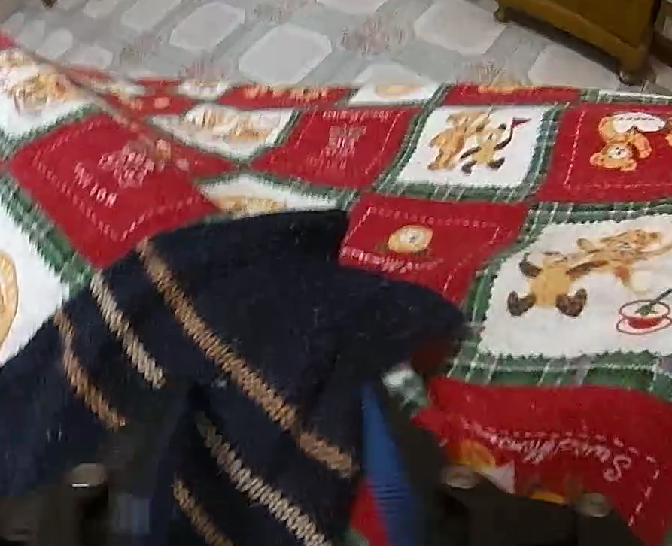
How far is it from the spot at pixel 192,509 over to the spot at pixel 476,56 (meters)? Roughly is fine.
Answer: About 1.00 meters apart.
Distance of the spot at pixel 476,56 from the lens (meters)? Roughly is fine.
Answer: Depth: 0.88 meters.
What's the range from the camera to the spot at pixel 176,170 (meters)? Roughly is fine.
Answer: Around 0.17 meters.
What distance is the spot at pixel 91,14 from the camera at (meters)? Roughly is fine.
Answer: It's about 1.20 meters away.
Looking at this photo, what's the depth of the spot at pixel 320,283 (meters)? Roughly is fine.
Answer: Somewhere near 0.14 meters.
